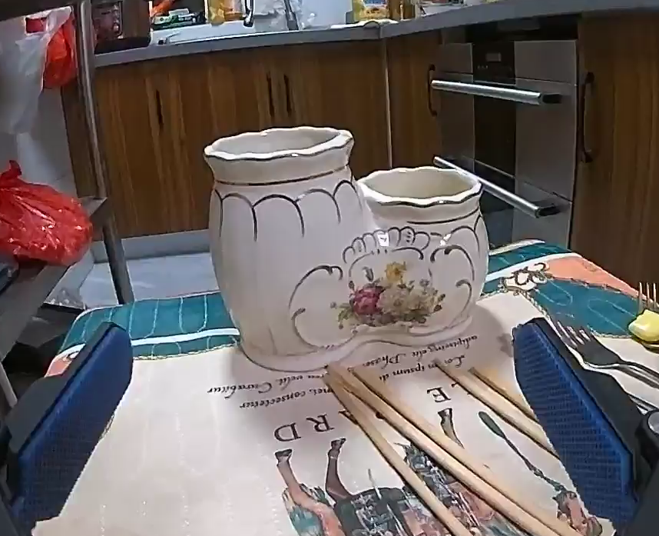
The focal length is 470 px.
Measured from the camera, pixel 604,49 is 58 cm away.
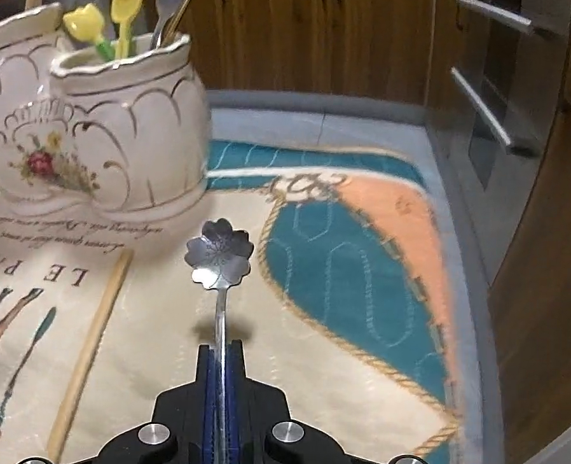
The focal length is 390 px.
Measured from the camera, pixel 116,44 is 21 cm away.
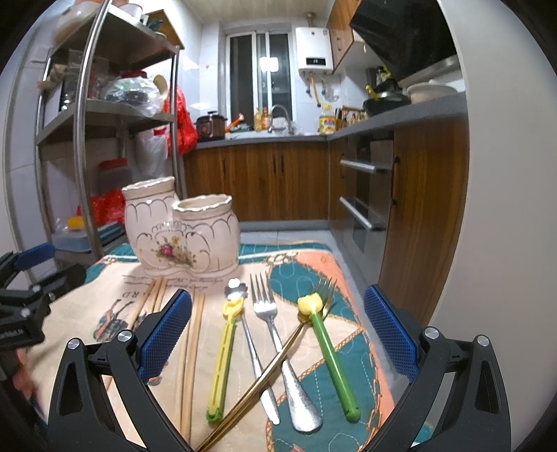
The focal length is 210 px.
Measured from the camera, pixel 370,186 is 79 cm away.
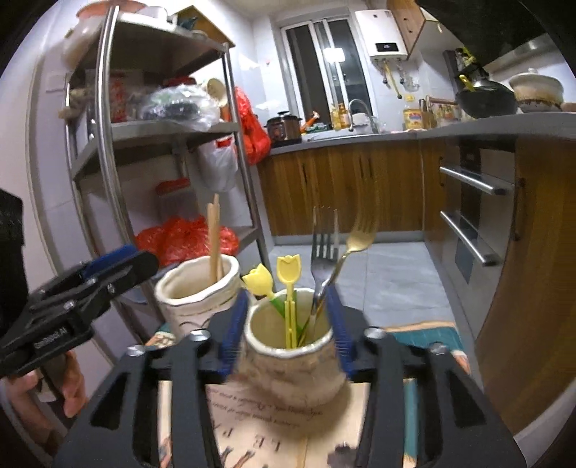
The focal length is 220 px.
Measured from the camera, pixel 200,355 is 7 cm away.
